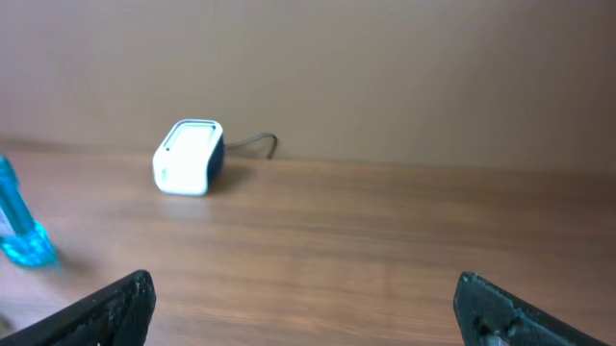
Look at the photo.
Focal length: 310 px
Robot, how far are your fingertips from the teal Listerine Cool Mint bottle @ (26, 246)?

41.3 cm.

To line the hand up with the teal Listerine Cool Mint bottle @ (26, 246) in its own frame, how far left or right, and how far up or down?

Left by 32.0 cm, down by 15.3 cm.

